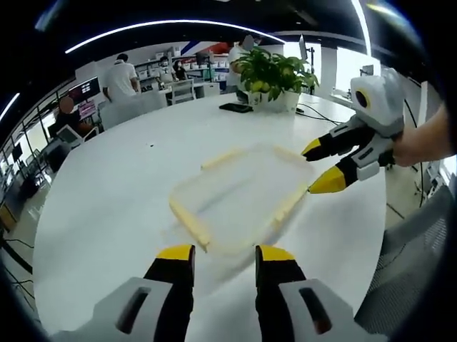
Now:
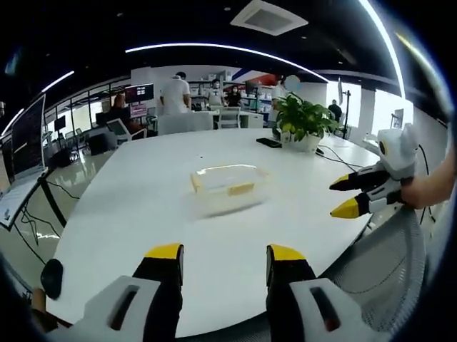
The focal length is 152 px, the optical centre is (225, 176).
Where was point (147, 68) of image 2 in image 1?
[92, 64]
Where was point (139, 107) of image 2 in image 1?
[87, 106]
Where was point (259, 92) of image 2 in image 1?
[211, 61]
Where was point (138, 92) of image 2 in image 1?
[83, 91]
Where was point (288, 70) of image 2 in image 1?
[241, 36]
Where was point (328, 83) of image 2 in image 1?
[285, 44]
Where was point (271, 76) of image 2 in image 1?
[223, 44]
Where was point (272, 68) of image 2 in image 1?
[223, 36]
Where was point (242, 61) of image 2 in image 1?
[190, 34]
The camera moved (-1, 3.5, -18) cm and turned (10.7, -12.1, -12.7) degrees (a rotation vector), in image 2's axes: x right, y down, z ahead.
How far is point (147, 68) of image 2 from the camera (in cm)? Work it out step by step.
Same point in image 1: (92, 64)
Lens distortion: too large to triangulate
Estimated depth ≈ 403.9 cm
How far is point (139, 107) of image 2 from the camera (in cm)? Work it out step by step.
Same point in image 1: (87, 106)
Lens distortion: too large to triangulate
Estimated depth ≈ 268.1 cm
